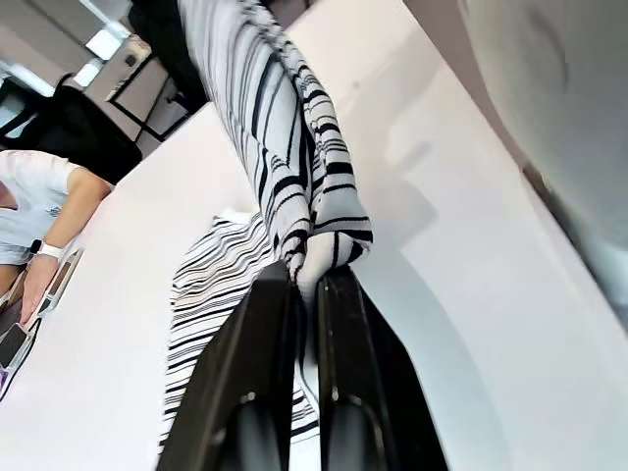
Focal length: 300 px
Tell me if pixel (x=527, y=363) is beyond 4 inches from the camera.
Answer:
Yes
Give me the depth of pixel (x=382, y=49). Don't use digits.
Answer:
Thirteen inches
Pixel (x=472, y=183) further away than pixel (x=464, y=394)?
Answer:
Yes
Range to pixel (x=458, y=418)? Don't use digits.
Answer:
Six inches
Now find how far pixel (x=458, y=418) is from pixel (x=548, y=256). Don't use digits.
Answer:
Four inches
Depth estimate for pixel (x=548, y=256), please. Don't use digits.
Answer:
Six inches
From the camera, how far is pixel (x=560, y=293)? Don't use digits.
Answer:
Six inches
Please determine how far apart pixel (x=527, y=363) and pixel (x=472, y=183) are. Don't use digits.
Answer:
Five inches
